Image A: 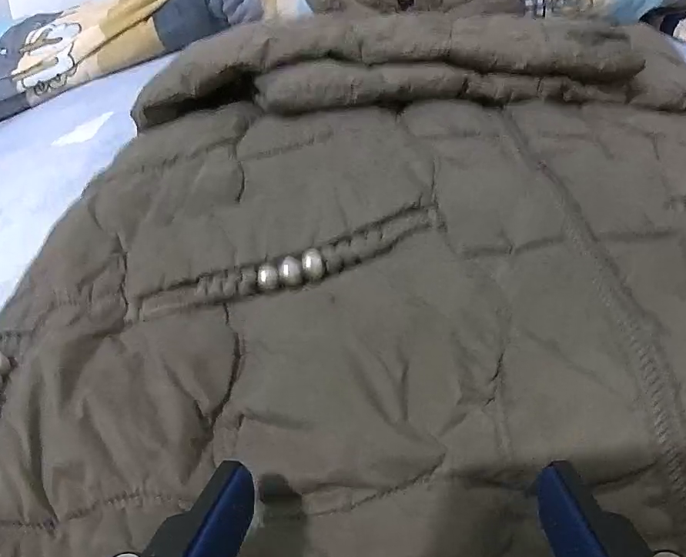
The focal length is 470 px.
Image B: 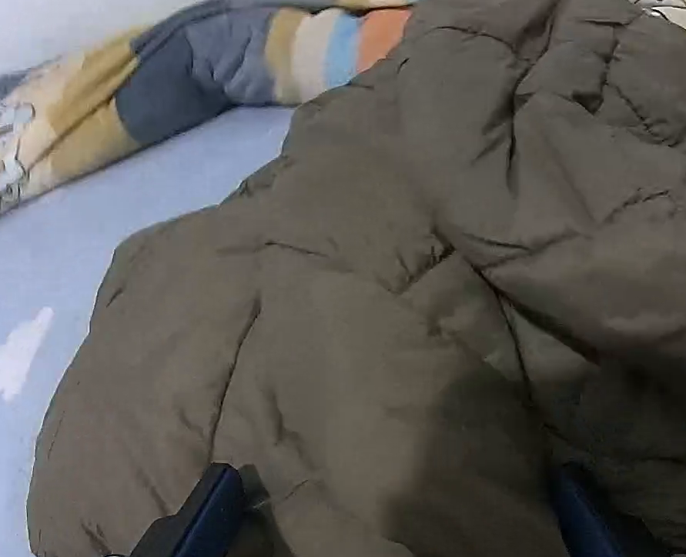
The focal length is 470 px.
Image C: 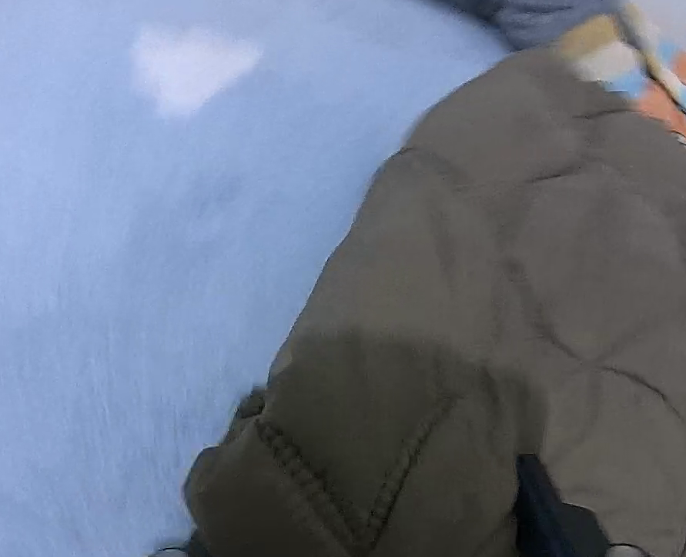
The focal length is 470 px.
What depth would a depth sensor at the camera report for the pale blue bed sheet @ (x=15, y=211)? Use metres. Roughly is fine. 0.16
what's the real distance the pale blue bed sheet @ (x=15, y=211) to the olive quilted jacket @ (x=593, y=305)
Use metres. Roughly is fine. 0.21
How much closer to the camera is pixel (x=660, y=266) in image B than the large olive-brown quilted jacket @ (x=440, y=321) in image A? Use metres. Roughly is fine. 0.07
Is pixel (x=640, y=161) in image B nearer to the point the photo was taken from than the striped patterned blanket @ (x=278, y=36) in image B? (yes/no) yes
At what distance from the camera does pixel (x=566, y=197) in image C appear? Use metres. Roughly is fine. 0.13
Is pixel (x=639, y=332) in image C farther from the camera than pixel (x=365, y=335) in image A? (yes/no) no
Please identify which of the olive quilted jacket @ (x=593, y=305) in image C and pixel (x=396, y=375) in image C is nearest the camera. pixel (x=396, y=375) in image C
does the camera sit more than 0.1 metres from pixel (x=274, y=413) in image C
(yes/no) no
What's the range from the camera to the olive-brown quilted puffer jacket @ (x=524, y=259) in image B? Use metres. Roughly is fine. 0.10
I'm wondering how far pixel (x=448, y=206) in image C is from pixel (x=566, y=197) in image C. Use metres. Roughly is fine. 0.04
